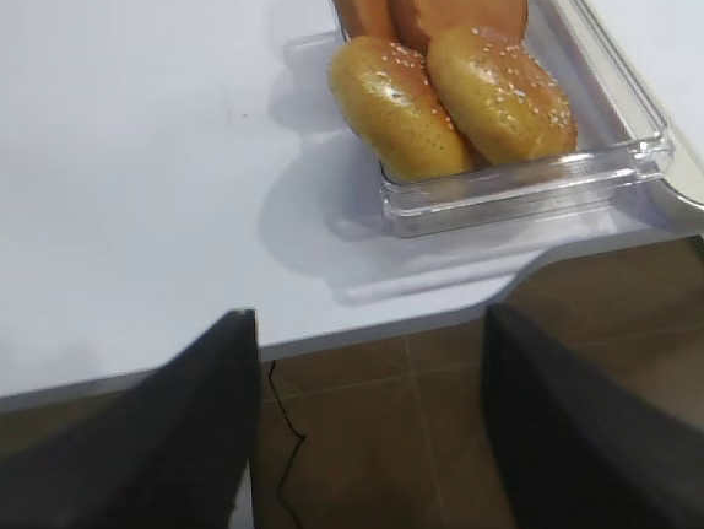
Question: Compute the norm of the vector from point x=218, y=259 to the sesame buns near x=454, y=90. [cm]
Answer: Approximately 14.6 cm

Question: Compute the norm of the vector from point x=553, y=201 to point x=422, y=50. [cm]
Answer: Approximately 11.0 cm

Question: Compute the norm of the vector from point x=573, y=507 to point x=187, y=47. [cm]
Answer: Approximately 39.6 cm

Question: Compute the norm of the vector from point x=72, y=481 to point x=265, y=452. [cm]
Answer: Approximately 108.5 cm

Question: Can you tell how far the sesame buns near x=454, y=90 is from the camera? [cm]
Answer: Approximately 26.9 cm

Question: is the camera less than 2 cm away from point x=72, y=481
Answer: No

